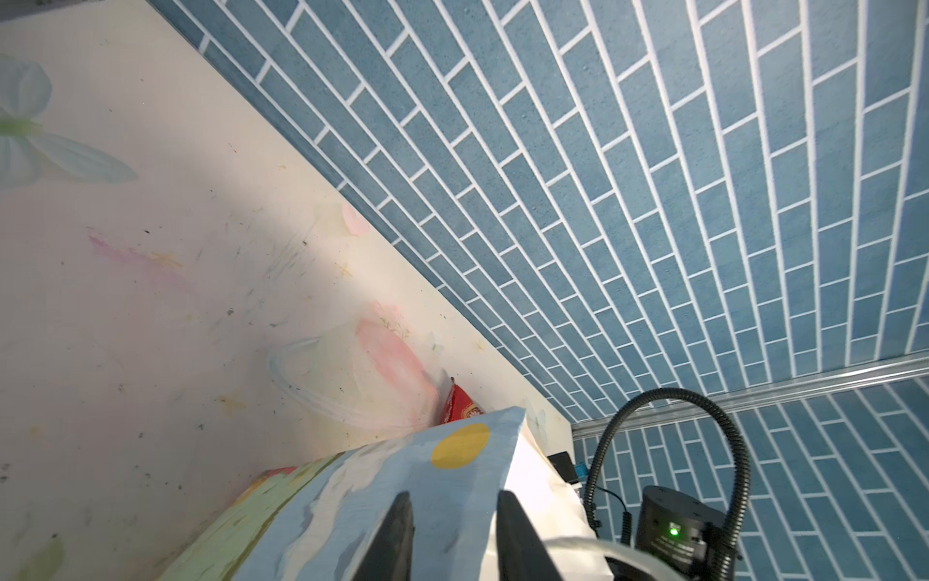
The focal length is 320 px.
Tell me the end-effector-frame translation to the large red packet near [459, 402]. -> right by 10 mm, down by 252 mm, forward by 322 mm
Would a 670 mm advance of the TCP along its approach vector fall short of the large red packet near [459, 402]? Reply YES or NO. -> NO
